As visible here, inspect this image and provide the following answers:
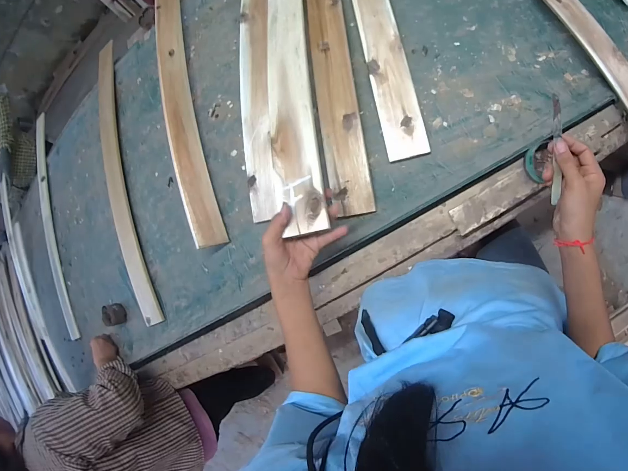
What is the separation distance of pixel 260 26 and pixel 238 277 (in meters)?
0.52

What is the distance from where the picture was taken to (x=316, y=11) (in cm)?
56.3

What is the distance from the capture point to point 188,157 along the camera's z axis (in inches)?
25.40

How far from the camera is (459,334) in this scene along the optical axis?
33.4cm

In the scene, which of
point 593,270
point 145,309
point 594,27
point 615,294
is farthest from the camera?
point 615,294

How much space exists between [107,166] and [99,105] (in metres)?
0.23

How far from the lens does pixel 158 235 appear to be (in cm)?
76.3

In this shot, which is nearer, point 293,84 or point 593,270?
point 593,270

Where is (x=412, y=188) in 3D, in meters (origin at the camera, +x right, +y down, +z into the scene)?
(0.157, -0.075, 0.519)

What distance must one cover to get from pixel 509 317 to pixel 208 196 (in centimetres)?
57.2

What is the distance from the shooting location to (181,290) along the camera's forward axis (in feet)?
2.40

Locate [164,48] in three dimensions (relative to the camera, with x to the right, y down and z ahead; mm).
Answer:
(-381, -410, 646)

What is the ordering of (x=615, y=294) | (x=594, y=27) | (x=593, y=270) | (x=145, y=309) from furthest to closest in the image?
(x=615, y=294) > (x=145, y=309) > (x=594, y=27) > (x=593, y=270)

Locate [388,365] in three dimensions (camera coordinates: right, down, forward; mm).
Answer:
(75, 144, 344)

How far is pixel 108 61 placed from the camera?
30.94 inches

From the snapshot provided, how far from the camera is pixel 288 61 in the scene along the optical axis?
19.63 inches

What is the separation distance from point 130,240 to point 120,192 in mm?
124

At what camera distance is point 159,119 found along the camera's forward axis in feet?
2.52

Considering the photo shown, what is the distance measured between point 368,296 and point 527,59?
20.49 inches

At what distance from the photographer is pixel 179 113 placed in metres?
0.64

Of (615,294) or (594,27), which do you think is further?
(615,294)

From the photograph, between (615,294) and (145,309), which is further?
(615,294)

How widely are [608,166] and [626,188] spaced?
169mm
